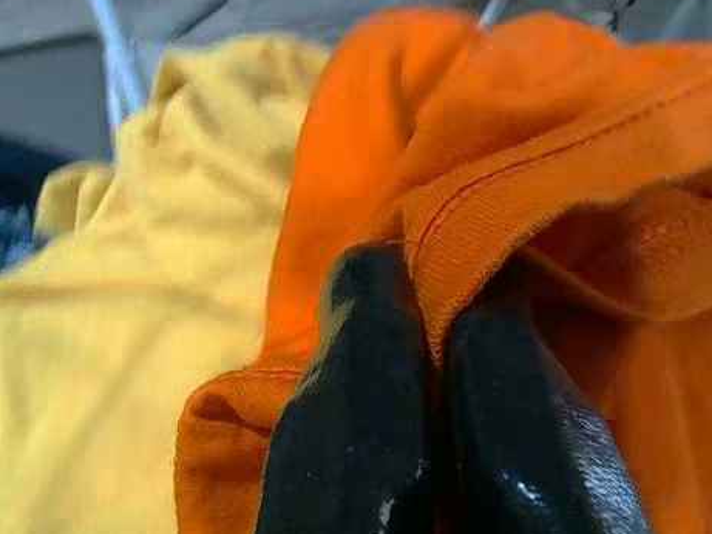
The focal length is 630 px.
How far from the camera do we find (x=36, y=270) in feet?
0.69

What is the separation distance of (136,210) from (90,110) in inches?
16.62

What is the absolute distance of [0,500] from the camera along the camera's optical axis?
151 millimetres

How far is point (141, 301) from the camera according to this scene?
0.20 meters

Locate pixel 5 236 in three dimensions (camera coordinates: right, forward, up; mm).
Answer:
(-133, 240, 11)

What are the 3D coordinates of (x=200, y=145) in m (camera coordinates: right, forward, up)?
(-0.051, 0.205, 0.040)

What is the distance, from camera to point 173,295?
197 millimetres

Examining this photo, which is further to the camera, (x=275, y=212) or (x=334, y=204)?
(x=275, y=212)

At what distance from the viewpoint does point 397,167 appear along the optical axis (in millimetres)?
124

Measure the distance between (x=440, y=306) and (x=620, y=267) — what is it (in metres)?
0.05

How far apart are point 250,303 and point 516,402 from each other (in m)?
0.14

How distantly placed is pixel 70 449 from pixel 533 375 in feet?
0.44

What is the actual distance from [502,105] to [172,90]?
150 mm

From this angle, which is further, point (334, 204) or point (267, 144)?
point (267, 144)

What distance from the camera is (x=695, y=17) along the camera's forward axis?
777mm

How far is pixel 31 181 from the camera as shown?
254 millimetres

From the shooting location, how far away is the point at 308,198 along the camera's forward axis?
164mm

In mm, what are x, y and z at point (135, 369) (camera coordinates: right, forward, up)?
(-61, 176, -28)

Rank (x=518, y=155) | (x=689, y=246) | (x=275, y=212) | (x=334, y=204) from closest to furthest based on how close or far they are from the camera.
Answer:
1. (x=518, y=155)
2. (x=689, y=246)
3. (x=334, y=204)
4. (x=275, y=212)

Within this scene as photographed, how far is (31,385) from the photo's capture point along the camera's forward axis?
0.575ft

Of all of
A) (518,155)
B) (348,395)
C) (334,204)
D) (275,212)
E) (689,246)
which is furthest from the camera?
(275,212)

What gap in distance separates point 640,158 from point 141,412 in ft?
0.44

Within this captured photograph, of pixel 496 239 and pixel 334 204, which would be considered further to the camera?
pixel 334 204
